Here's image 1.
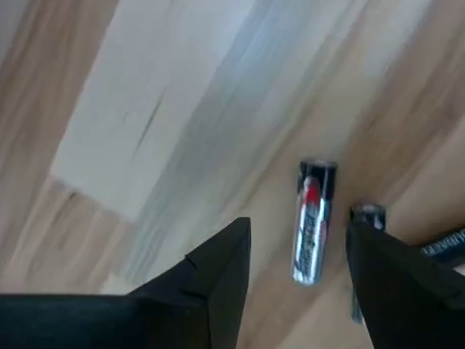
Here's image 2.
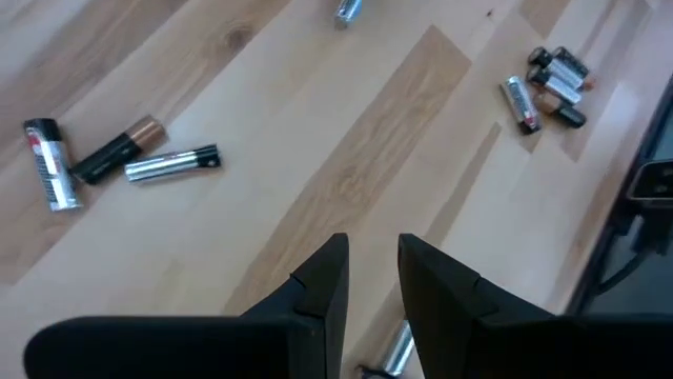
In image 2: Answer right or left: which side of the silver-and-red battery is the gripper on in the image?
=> Right
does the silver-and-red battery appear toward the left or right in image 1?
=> Right
